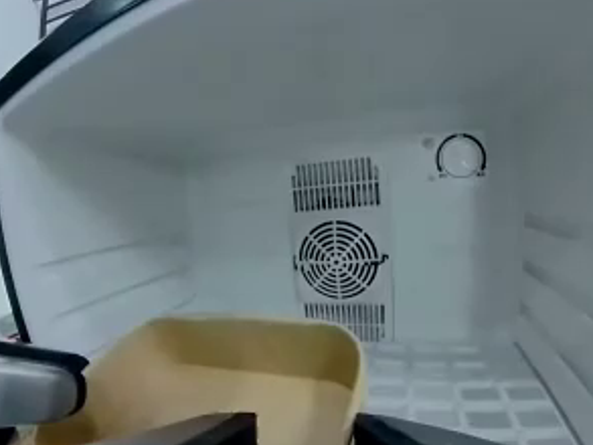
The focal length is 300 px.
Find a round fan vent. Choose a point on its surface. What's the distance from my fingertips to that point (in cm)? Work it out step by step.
Where the fingertips would meet: at (279, 411), depth ≈ 10.7 cm
Round fan vent: at (339, 261), depth ≈ 30.0 cm
Forward = object depth - fingertip depth = 30.0 - 10.7 = 19.3 cm
Right of the fingertips ≈ 4.7 cm
Down from the fingertips ≈ -5.8 cm
Total distance = √(forward² + right² + down²) = √(19.3² + 4.7² + (-5.8)²) = 20.7 cm
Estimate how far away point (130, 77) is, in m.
0.145
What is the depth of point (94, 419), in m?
0.142
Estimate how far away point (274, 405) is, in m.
0.136
